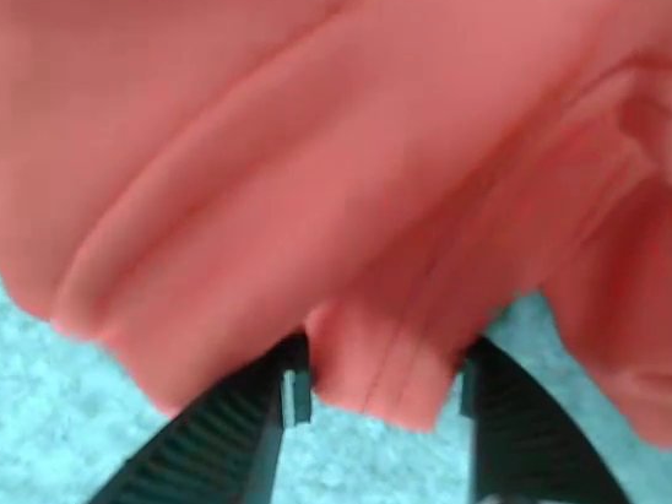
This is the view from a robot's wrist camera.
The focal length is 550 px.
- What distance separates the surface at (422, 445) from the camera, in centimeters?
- 13.3 centimeters
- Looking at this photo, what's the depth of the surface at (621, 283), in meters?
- 0.096 meters
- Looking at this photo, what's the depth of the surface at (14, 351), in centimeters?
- 12.2 centimeters
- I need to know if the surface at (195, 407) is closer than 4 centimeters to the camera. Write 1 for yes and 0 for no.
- 0
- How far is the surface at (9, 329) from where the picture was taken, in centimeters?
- 12.0 centimeters
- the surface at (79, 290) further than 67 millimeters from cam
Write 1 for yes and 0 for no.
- 1
